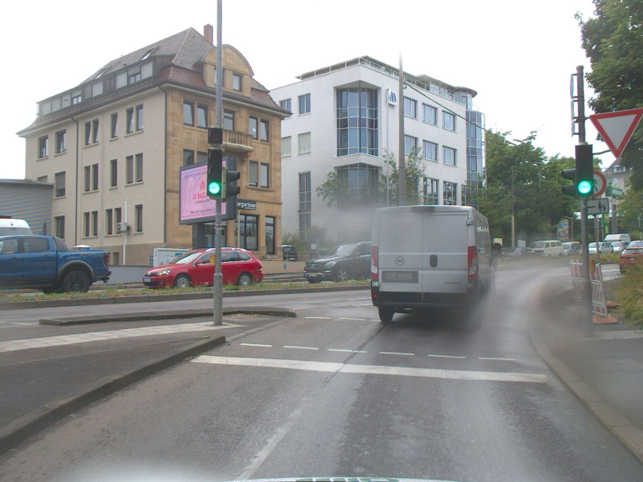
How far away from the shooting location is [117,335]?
9.91 metres

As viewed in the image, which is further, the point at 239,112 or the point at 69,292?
the point at 239,112

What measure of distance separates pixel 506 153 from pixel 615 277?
66.2 meters

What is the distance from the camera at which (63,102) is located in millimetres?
50781

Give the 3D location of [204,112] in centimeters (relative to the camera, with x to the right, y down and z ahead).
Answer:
(-825, -863, 4553)

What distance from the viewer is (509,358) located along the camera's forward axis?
28.9 ft

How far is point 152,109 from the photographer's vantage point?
42.3 meters

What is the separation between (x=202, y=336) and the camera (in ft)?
30.7

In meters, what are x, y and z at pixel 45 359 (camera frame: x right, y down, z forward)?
(-3.18, 1.30, 7.42)

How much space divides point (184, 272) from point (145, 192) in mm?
21748

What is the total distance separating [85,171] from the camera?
4801 cm

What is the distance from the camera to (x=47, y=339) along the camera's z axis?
950 cm

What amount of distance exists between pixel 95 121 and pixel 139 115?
221 inches

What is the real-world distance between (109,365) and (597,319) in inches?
353

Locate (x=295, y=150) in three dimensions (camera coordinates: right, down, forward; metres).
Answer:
(-2.43, -7.94, 59.75)

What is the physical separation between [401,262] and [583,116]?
3876mm

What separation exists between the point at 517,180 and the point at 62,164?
49901 millimetres

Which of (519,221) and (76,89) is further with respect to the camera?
(519,221)

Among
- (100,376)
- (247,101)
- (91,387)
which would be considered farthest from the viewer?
(247,101)

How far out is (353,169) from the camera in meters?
57.1

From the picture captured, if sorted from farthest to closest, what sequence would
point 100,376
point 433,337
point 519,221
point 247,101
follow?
point 519,221
point 247,101
point 433,337
point 100,376

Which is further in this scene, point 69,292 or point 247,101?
point 247,101

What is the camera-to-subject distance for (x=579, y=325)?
38.4 feet
